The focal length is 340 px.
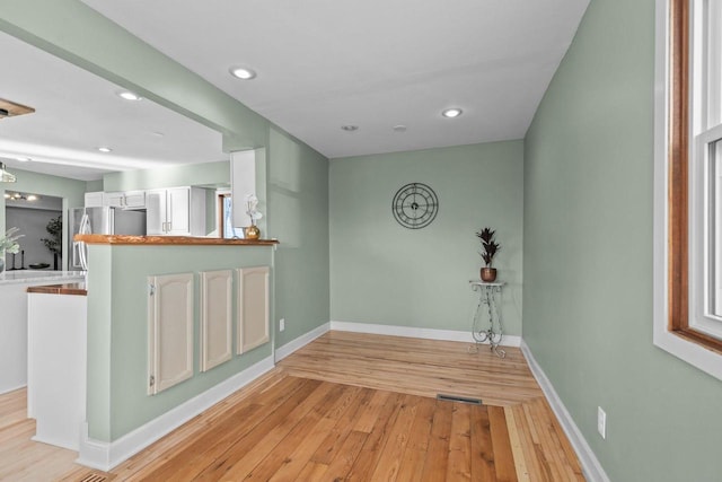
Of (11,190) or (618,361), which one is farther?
(11,190)

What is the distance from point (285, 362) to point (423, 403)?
147 centimetres

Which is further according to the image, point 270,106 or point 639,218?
point 270,106

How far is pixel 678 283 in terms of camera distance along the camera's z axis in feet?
3.46

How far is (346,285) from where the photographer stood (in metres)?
4.64

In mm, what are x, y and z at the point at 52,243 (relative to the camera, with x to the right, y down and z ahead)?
(-5995, 44, 6699)

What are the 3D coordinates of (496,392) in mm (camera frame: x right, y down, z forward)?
(1061, 1180, 2691)

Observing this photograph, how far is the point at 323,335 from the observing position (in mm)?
4371

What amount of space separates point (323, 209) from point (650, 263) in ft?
12.1

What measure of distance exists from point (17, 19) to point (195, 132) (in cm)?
227

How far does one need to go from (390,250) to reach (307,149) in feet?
5.31

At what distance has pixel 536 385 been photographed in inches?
110

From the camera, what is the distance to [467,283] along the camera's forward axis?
4.11 metres

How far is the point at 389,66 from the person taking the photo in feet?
7.80

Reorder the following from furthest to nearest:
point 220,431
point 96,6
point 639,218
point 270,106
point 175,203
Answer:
point 175,203 > point 270,106 > point 220,431 > point 96,6 > point 639,218

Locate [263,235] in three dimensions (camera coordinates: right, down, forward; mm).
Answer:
(-925, -53, 3270)

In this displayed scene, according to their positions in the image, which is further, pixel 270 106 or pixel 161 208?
pixel 161 208

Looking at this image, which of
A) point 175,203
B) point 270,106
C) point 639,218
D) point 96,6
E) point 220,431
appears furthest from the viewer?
point 175,203

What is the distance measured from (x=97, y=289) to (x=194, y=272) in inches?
23.6

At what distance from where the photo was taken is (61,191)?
5.82 m

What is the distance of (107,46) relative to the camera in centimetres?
183

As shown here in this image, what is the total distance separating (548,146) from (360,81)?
1508 millimetres

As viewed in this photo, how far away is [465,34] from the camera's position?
2.02 metres
